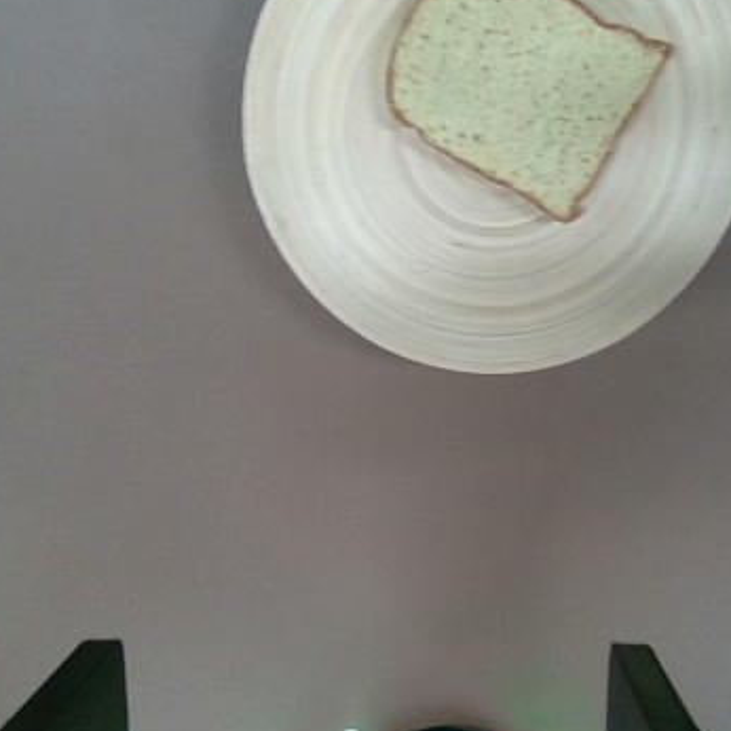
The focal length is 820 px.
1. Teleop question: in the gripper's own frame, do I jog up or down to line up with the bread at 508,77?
Up
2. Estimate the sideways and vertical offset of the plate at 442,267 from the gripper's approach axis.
2.5 cm right, 10.5 cm up
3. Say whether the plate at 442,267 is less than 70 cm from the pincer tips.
Yes
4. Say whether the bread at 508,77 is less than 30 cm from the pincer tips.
No
